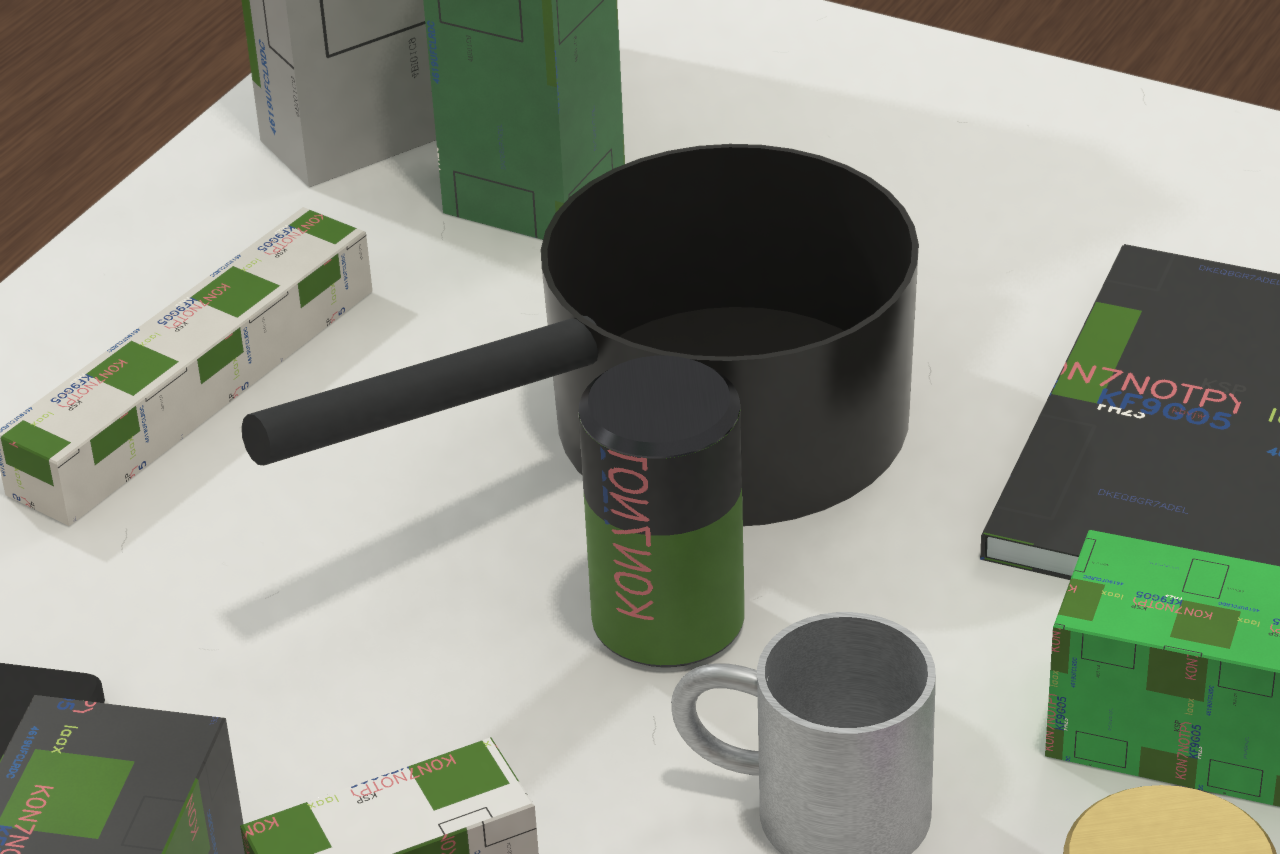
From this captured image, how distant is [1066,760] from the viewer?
1.25m

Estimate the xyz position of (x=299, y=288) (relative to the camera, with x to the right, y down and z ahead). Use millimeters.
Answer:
(-163, -66, 1473)

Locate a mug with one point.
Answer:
(825, 765)

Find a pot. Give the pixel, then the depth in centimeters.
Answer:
[698, 291], 149.0 centimeters

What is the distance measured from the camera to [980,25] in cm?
289.1

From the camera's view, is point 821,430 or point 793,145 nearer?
point 821,430

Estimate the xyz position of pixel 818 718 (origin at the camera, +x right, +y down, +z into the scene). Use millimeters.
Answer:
(72, 118, 1240)

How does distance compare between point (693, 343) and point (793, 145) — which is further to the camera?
point (793, 145)

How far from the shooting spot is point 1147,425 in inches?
54.90

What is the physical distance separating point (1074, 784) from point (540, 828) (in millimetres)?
216

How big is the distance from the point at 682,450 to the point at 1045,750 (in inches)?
7.60

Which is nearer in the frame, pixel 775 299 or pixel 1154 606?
pixel 1154 606

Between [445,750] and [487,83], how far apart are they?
0.39m

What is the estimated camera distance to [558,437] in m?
1.43

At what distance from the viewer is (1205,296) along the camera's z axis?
1471 mm

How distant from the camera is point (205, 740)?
1029mm

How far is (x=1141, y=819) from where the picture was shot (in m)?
1.08

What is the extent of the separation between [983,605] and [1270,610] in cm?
15.4

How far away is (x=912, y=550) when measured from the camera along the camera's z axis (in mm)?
1355
